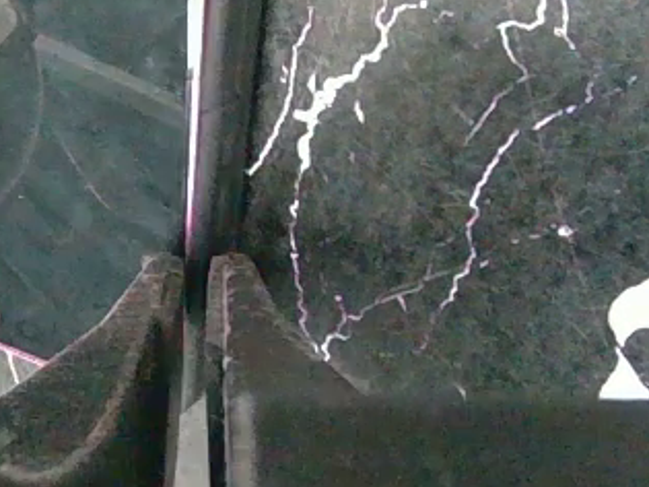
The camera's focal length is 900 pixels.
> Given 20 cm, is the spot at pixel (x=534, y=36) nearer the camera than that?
Yes
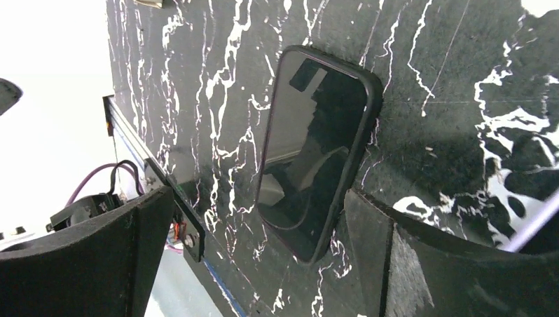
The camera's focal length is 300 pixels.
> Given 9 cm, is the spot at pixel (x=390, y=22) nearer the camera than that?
No
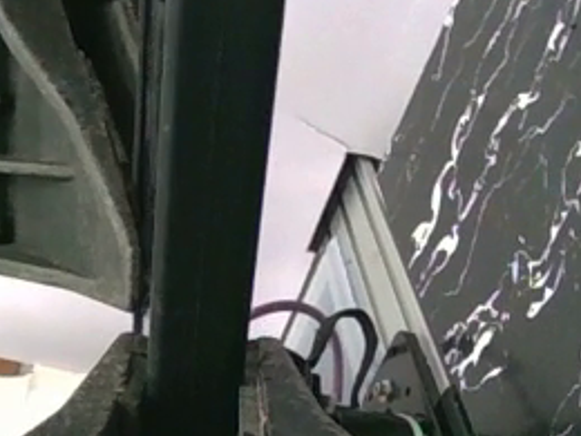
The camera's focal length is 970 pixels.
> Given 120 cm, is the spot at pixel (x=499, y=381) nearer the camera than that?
Yes
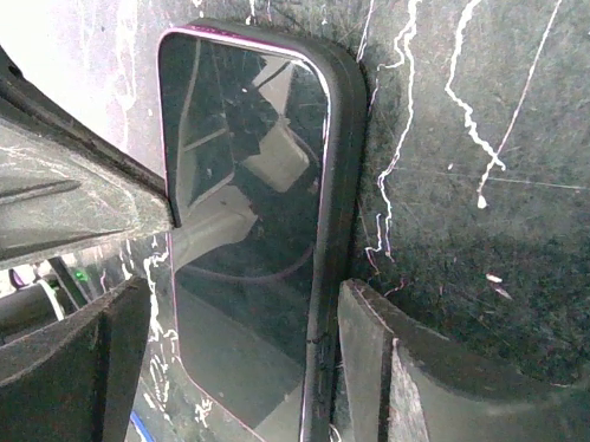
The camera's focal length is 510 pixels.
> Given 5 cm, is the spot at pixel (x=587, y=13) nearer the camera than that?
No
